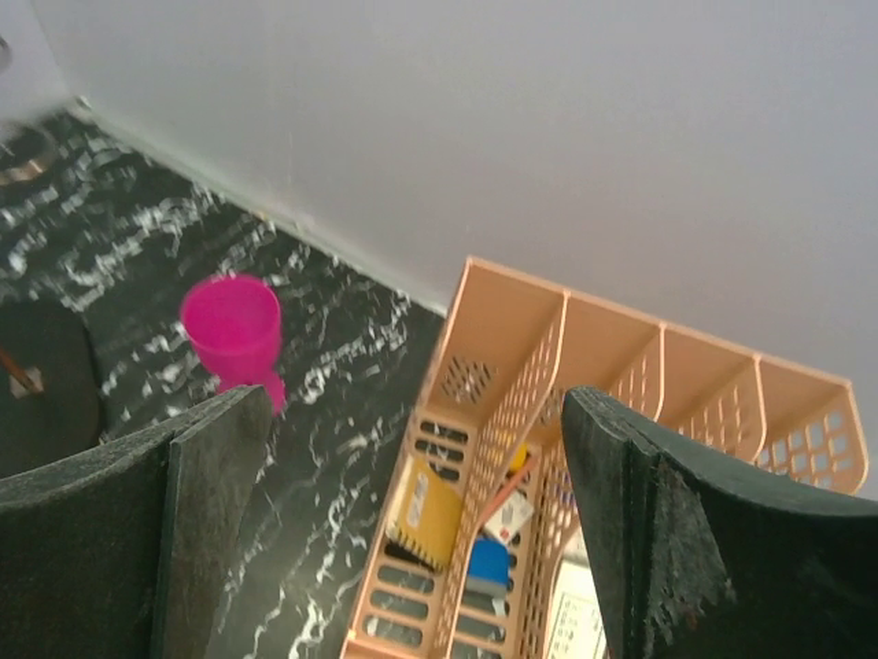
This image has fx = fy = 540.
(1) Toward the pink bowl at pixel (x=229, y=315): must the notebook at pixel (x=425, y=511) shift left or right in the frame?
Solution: left
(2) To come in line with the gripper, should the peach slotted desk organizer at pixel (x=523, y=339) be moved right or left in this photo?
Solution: left
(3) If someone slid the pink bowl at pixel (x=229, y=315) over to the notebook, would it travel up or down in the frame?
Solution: down
